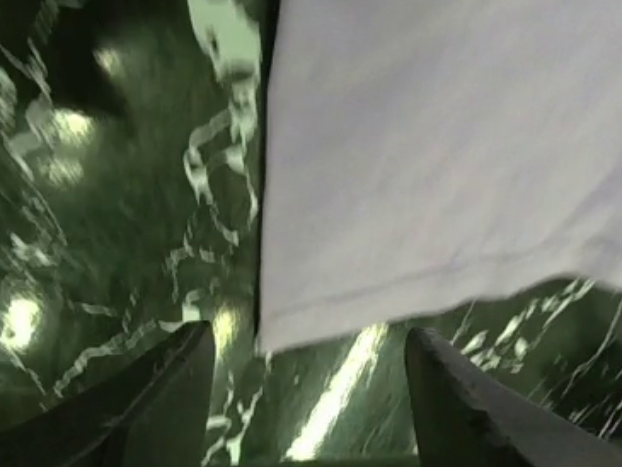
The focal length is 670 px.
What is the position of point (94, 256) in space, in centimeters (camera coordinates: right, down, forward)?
(-6.3, 0.7, 19.5)

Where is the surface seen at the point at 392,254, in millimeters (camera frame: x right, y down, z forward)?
(30, 8, 243)

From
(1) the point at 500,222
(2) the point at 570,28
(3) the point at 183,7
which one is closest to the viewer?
(3) the point at 183,7

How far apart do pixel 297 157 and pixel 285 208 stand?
0.018 metres

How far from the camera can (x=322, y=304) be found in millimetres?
244

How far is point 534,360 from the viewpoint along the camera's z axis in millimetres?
334

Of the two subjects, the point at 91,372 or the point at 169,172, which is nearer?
the point at 169,172

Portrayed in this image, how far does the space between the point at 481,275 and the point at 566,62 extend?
0.091 m

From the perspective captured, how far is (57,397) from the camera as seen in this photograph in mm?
223

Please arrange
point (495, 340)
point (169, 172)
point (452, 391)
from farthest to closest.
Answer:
point (495, 340) > point (169, 172) > point (452, 391)

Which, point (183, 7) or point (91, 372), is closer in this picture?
point (183, 7)

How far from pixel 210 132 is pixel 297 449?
0.171 metres

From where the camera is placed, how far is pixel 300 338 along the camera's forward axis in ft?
0.824

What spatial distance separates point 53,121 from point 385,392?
193 mm

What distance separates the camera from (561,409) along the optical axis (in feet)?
1.254

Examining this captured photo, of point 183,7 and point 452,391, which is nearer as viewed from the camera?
point 452,391

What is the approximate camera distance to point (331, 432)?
301 millimetres

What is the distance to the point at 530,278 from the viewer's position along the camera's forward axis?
0.933 ft

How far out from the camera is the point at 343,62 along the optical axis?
0.187m

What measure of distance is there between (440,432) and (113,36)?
0.116m

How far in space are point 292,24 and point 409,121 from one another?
5.3 cm

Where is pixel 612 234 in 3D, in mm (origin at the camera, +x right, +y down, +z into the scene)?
(133, 0, 289)

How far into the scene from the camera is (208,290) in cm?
22.0
